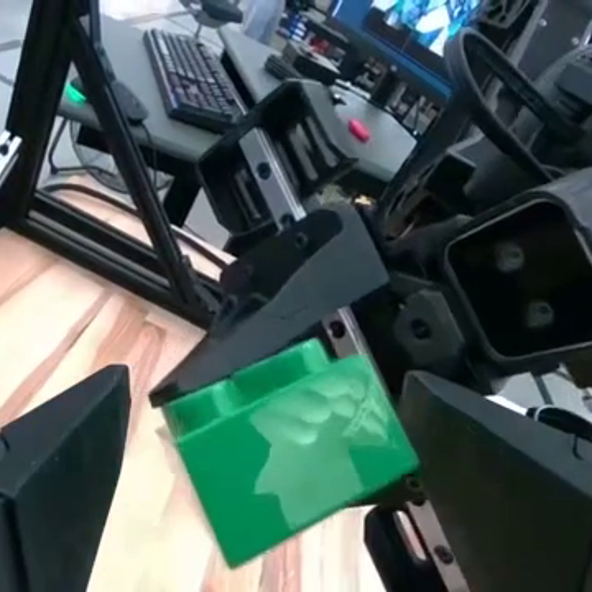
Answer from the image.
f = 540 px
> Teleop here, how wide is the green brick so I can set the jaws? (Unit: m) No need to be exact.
roughly 0.03 m
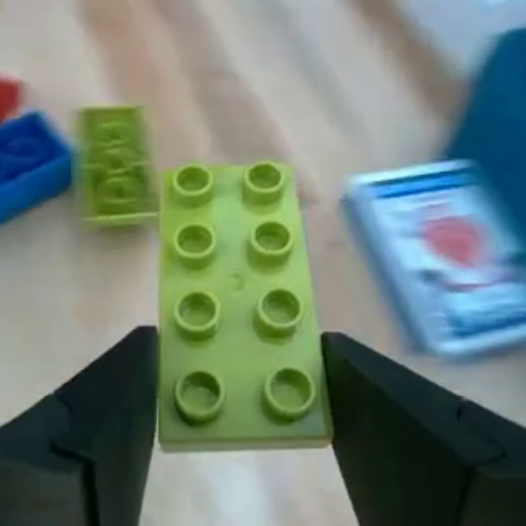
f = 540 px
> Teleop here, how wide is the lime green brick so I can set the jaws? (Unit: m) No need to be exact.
roughly 0.03 m
